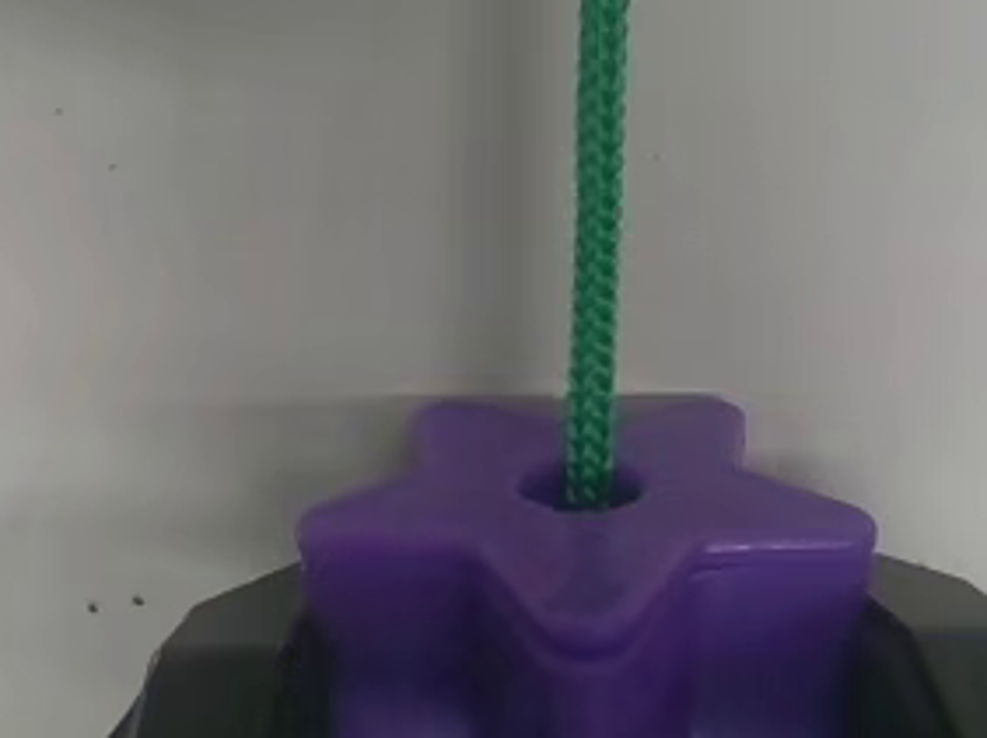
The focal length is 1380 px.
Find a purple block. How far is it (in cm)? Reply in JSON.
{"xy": [586, 701], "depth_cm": 7.3}
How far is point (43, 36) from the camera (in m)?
0.092
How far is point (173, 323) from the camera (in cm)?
9.9
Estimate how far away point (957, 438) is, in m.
0.097
